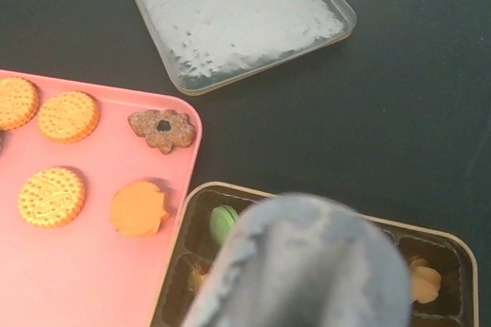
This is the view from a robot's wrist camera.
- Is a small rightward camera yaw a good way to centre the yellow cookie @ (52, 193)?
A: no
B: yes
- A
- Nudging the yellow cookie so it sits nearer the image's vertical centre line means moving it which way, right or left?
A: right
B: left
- A
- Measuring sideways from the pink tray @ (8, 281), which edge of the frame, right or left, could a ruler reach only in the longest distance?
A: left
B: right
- B
